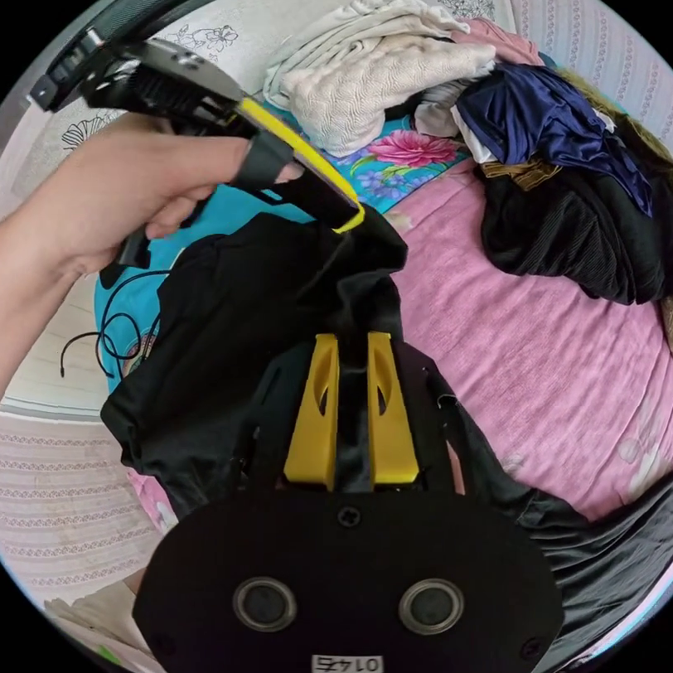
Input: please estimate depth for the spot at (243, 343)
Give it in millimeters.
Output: Somewhere near 254 mm.
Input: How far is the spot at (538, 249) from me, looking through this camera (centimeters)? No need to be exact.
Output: The depth is 16 cm.
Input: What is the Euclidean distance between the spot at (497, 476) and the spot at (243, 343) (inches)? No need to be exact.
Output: My estimate is 11 in.
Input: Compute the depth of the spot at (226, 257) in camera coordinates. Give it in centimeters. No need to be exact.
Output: Roughly 28 cm from the viewpoint.
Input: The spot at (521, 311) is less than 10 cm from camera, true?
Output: No
